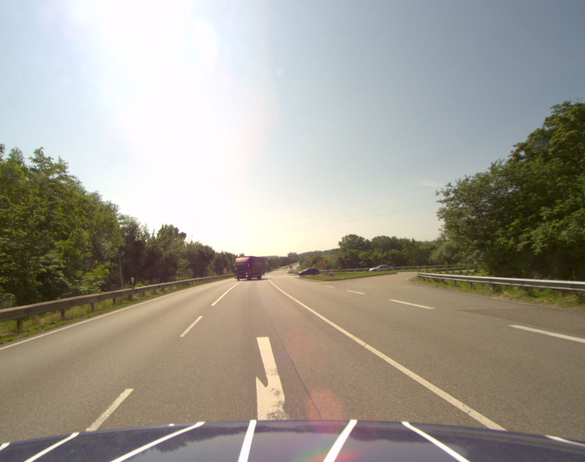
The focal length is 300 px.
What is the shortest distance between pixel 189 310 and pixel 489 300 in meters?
12.6

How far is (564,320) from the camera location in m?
8.69

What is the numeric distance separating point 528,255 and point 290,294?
1557 centimetres

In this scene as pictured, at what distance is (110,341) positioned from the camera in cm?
632

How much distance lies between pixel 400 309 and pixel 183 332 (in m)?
7.67

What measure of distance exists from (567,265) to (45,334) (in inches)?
1063

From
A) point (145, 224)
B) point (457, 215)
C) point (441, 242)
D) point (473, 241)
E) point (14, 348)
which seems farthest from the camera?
point (441, 242)

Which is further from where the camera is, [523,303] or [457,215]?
[457,215]

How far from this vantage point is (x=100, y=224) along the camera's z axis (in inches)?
1134

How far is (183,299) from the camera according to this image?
15.9 m

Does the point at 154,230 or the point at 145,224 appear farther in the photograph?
the point at 154,230

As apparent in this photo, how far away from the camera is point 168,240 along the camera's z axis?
3205cm

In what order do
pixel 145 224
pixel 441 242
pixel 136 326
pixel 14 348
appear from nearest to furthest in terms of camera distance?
pixel 14 348, pixel 136 326, pixel 145 224, pixel 441 242

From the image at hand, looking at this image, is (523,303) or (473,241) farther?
(473,241)

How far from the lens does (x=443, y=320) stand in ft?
28.5

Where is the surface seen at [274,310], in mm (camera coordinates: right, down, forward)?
(-769, 3096, 11182)

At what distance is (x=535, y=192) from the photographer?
22597 mm

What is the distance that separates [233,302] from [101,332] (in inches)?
274

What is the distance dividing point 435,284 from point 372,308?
12.0 m

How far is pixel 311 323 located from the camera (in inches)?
329

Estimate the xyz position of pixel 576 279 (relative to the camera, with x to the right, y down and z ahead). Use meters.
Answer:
(17.19, 3.19, 20.56)

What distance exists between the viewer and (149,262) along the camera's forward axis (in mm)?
31817

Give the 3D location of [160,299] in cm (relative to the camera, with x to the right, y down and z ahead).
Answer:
(-775, 396, 1595)
